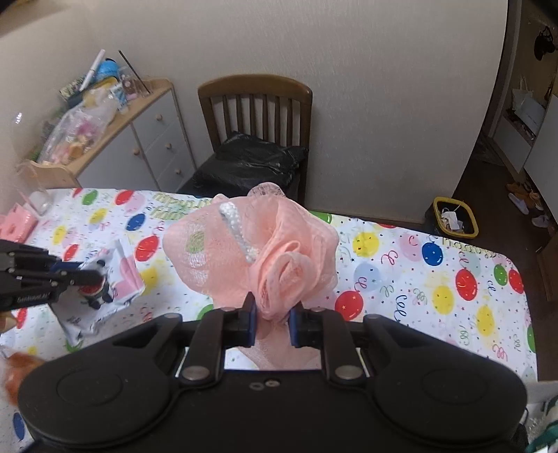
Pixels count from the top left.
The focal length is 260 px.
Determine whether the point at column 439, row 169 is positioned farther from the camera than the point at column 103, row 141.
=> Yes
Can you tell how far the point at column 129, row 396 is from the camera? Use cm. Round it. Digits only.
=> 4
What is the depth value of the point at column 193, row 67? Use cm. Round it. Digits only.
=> 82
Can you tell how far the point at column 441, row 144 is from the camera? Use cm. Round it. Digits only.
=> 87
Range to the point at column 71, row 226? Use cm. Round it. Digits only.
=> 43
